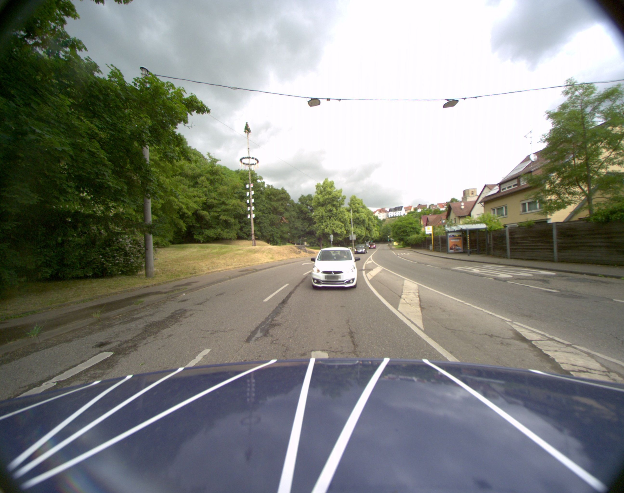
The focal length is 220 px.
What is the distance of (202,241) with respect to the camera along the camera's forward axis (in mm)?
36707

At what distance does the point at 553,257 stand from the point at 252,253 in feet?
76.9

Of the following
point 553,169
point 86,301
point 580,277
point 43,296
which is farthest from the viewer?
point 553,169

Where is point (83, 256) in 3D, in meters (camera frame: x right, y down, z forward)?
(-8.53, 0.27, 8.14)

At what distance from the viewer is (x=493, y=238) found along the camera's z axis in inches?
678

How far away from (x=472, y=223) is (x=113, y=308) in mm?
23703

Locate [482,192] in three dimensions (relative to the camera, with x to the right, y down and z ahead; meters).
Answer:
(31.10, -10.35, 40.23)

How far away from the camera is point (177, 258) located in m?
17.4

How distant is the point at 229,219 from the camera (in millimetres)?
37959

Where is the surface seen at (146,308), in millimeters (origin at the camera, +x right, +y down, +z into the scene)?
(-4662, 1670, 6132)

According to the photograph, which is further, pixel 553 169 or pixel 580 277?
pixel 553 169

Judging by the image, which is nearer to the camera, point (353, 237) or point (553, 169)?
point (553, 169)

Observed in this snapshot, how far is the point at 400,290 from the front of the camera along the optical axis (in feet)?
25.8

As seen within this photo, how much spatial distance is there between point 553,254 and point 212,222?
39992 mm

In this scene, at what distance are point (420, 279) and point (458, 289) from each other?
7.07 feet

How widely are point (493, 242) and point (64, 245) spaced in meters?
24.5

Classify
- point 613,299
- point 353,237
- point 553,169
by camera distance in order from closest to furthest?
1. point 613,299
2. point 553,169
3. point 353,237

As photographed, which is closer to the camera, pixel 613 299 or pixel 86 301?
pixel 613 299

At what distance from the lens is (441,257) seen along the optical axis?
66.8ft

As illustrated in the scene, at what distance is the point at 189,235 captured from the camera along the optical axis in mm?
43130

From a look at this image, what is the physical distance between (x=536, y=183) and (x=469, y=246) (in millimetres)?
7407

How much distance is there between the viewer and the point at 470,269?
486 inches

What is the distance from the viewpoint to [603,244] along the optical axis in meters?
9.38
